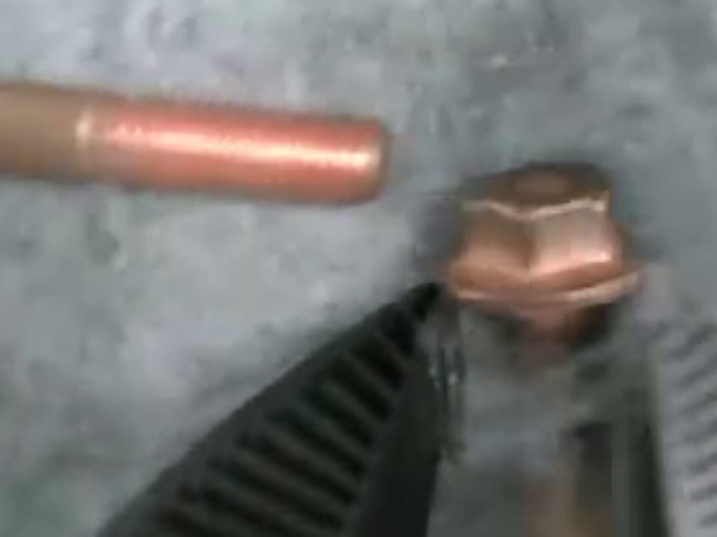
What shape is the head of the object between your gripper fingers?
Hexagonal, with a flange
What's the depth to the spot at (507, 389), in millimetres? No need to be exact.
113 millimeters
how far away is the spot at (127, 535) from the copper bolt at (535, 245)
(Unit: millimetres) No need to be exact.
41 millimeters
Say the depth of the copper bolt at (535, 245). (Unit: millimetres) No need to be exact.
106 millimeters
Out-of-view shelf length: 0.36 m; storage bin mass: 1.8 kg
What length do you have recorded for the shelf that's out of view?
The shelf's recorded length is 0.36 m.
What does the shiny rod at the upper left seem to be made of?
Copper-coloured metal
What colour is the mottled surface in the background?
The mottled surface is grey.
